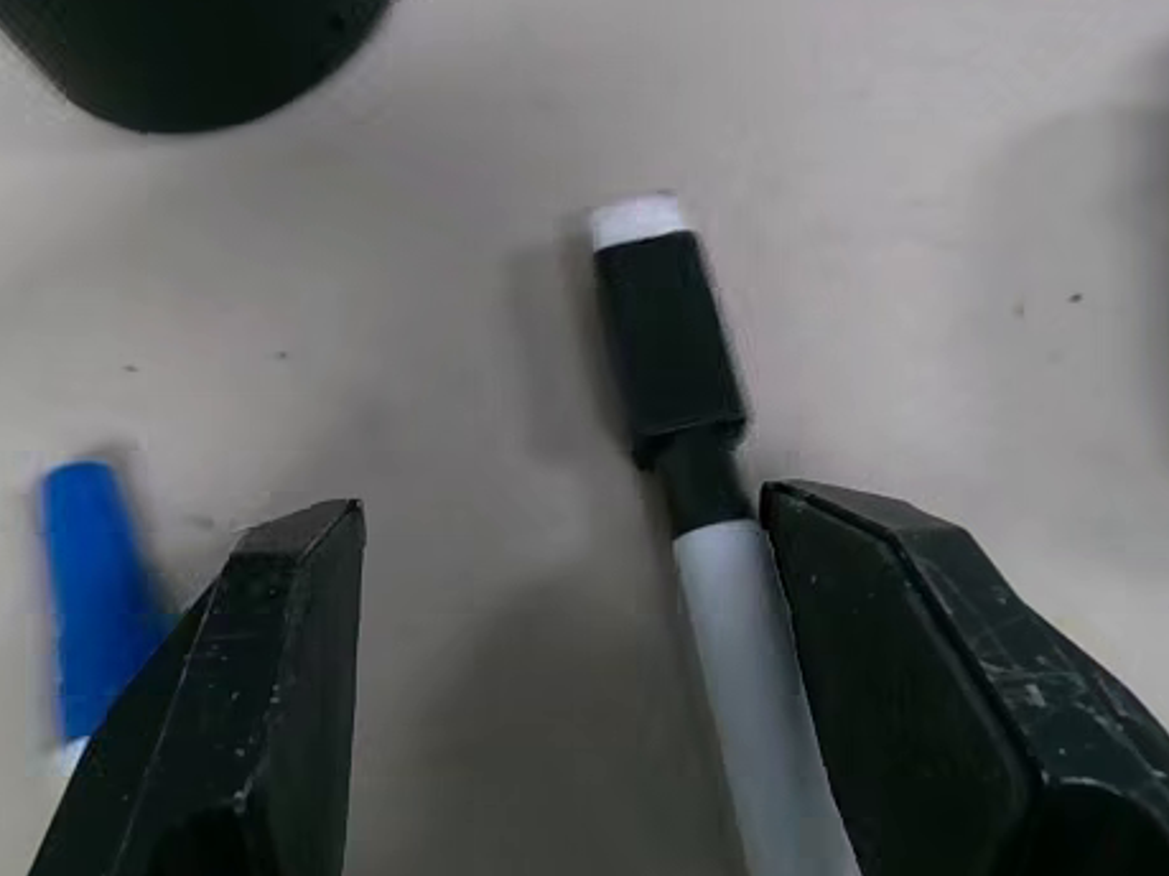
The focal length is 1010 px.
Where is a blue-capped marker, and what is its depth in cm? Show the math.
Pixel: (90, 589)
Edge pixels: (53, 619), (160, 612)
Size in the image = sqrt((160 - 53)**2 + (619 - 612)**2) = 107 px
Real size ~ 1.3 cm
Distance from the camera = focal length * real size / size in the image = 1010 * 1.3 / 107 = 12.3 cm
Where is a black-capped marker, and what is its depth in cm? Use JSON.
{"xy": [694, 462], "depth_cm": 11.2}
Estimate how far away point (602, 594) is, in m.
0.11
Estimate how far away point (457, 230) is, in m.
0.13
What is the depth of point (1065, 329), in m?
0.12
